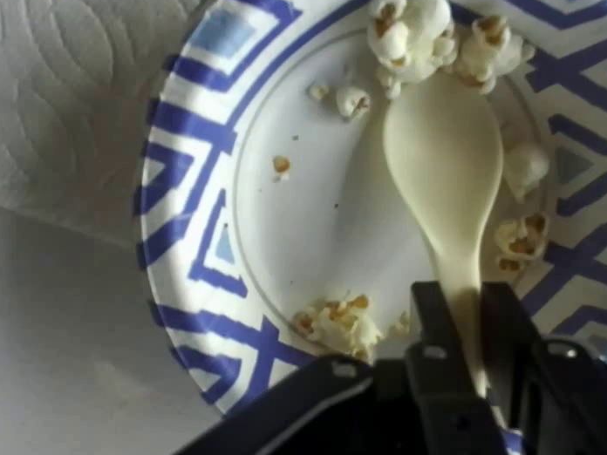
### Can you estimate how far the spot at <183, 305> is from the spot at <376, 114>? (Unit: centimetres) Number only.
8.1

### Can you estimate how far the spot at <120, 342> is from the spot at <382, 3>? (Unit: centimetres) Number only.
11.8

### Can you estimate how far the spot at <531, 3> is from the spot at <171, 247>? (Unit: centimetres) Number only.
11.4

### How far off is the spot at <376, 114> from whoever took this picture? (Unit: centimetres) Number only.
18.8

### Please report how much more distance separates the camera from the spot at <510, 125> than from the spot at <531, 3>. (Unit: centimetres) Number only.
2.7

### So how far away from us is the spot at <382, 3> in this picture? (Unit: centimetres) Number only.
16.0

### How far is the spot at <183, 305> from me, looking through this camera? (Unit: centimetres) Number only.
14.7

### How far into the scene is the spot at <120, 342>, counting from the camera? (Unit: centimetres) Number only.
18.8

